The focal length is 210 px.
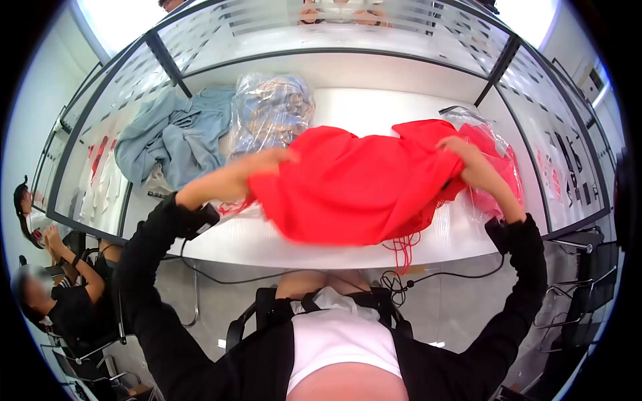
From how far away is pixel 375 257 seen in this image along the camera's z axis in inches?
16.01

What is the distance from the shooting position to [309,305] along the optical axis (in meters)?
0.44

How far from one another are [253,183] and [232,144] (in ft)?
0.81

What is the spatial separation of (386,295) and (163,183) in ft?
2.36

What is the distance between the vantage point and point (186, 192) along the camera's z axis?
241 mm

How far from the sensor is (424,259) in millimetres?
399

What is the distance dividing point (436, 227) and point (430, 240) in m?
0.04

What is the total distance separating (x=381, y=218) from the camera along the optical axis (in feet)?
1.02

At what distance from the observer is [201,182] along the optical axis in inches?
9.85

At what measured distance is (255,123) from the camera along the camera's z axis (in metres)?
0.45

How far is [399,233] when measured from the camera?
1.284 feet

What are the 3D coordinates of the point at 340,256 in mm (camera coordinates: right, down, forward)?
(50, 117, 403)

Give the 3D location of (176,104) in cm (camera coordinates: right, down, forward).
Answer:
(-37.2, -25.0, 41.1)

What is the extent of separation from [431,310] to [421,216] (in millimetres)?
977

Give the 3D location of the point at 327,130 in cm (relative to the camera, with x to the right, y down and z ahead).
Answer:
(2.6, -15.5, 45.0)

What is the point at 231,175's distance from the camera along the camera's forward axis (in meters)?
0.25

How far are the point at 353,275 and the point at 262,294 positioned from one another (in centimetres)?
30.4
